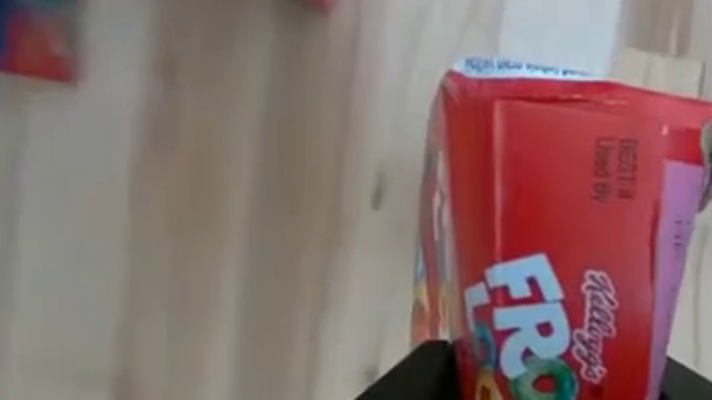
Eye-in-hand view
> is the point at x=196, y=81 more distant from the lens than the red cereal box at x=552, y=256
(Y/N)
Y
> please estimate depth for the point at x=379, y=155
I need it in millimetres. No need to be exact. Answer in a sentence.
The image puts the point at x=379, y=155 at a depth of 252 mm.
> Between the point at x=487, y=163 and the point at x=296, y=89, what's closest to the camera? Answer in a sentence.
Of the point at x=487, y=163 and the point at x=296, y=89, the one in front from the camera's view is the point at x=487, y=163.
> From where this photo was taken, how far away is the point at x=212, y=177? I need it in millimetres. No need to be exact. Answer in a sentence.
The point at x=212, y=177 sits 258 mm from the camera.
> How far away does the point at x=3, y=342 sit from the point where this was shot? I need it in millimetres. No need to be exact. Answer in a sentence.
The image puts the point at x=3, y=342 at a depth of 265 mm.
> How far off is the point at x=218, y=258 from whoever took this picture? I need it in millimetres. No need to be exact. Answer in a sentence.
The distance from the camera to the point at x=218, y=258 is 258 mm.
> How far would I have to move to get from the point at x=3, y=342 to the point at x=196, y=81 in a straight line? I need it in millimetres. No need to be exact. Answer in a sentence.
Between the point at x=3, y=342 and the point at x=196, y=81, the distance is 123 mm.
